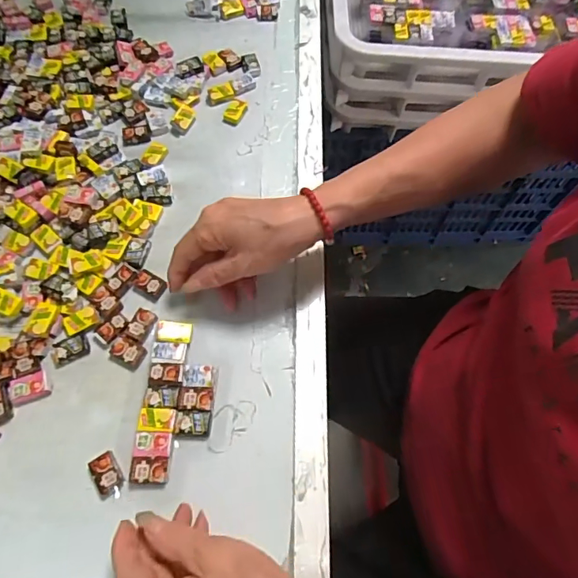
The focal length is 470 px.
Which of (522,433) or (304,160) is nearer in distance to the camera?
(522,433)

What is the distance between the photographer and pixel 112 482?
0.341 metres

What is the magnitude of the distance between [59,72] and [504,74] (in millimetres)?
573

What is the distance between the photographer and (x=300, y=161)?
1.488 ft

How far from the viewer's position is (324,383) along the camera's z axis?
0.371 m

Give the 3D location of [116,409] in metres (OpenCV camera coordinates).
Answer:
(-0.130, 0.090, 0.366)

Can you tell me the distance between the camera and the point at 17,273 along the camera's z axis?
0.393 meters

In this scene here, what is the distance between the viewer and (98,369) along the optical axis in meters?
0.377

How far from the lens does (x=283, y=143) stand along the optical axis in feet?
1.513

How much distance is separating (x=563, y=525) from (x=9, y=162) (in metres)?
0.488

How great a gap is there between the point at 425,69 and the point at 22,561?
2.265 feet

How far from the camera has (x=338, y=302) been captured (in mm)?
573

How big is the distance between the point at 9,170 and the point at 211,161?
0.179 metres

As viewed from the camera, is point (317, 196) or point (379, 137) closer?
point (317, 196)

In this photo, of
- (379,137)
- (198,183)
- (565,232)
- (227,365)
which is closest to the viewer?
(565,232)

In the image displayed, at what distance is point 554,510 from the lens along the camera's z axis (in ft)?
0.776

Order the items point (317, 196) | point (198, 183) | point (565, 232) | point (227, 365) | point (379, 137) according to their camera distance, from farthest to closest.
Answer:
1. point (379, 137)
2. point (198, 183)
3. point (227, 365)
4. point (317, 196)
5. point (565, 232)

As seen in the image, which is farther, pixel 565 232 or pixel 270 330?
pixel 270 330

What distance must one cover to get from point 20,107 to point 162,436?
1.125 feet

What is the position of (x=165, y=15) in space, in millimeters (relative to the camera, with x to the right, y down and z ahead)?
(-146, -326, 538)

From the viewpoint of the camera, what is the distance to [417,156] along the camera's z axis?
1.114 ft

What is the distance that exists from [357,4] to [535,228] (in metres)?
0.751

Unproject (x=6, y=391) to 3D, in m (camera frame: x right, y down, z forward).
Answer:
(-0.212, 0.076, 0.365)
